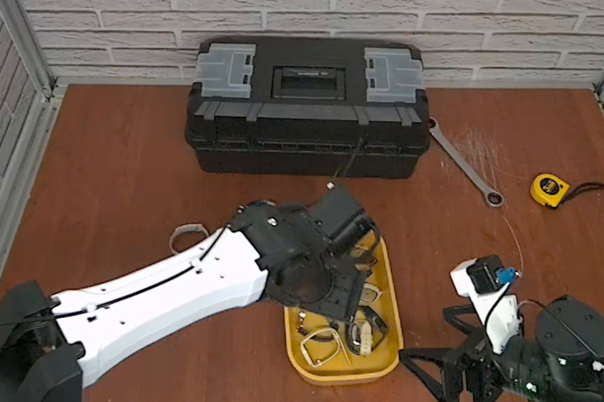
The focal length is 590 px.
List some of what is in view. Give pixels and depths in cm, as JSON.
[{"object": "silver combination wrench", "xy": [493, 198], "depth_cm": 105.4}]
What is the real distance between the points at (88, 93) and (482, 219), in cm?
81.9
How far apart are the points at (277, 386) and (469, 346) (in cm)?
35.3
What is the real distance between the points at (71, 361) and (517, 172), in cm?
89.0
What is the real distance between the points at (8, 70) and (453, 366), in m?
0.963
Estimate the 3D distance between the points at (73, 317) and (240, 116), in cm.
54.4
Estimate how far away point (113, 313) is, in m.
0.463
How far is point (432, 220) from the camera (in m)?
1.032
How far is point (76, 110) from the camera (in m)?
1.194
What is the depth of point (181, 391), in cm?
85.0
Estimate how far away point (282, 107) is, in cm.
95.9
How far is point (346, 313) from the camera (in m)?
0.701
